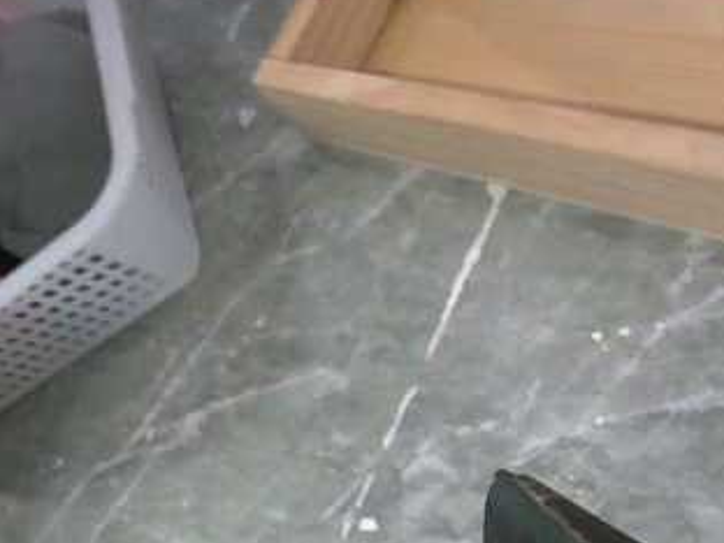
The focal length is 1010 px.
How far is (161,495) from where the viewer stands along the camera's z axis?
0.489 meters

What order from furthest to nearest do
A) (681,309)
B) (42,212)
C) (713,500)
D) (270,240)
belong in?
(270,240) > (42,212) > (681,309) > (713,500)

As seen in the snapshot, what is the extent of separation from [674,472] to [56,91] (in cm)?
33.2

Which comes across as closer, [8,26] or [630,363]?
[630,363]

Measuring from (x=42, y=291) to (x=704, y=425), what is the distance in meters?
0.295

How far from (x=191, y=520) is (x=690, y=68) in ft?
0.974

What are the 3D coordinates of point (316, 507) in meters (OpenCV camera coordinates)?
(-0.021, 0.104, 0.439)

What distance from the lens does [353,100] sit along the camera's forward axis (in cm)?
46.3

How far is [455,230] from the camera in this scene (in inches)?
18.40

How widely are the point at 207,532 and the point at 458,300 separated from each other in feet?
0.523

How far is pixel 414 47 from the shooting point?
52.4cm

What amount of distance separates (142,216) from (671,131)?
0.767 feet

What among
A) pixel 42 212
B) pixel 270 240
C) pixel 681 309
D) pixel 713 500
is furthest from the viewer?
pixel 270 240

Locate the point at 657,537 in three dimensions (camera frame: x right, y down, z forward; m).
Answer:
(0.104, 0.095, 0.361)

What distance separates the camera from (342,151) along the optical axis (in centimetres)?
52.6

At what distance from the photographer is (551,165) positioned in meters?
0.420

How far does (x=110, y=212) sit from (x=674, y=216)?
231 mm

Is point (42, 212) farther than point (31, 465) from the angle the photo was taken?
No

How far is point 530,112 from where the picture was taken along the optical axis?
409mm

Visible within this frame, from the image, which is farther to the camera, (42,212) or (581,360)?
(42,212)

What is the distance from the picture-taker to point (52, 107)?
0.488m

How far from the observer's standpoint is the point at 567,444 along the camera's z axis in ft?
1.294

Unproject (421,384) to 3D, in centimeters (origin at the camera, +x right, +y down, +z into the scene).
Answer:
(2.5, 4.9, 44.0)
